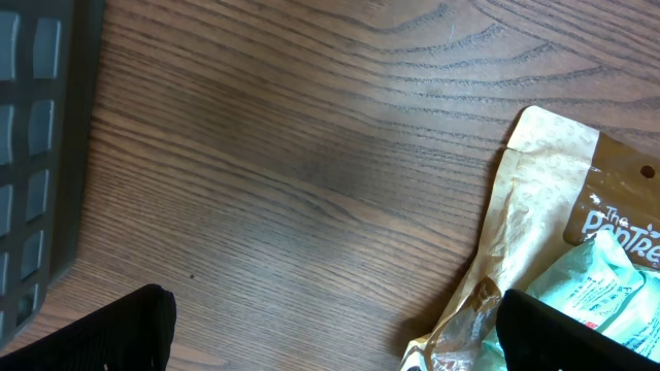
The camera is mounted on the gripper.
Gripper fixed: must the green packet seen at column 592, row 284 move left to align with it?
Answer:
Yes
The gripper stays where it is. In which sideways direction in the picture should the beige-and-brown snack bag seen at column 575, row 187 be moved to line up with it?
Answer:
Left
Image-space vertical direction needed to move the green packet seen at column 592, row 284 onto the beige-and-brown snack bag seen at column 575, row 187: up or down?
Answer:
Up
Would 0.04m of travel straight ahead put the fingertips short of the green packet seen at column 592, row 284?
Answer:
Yes
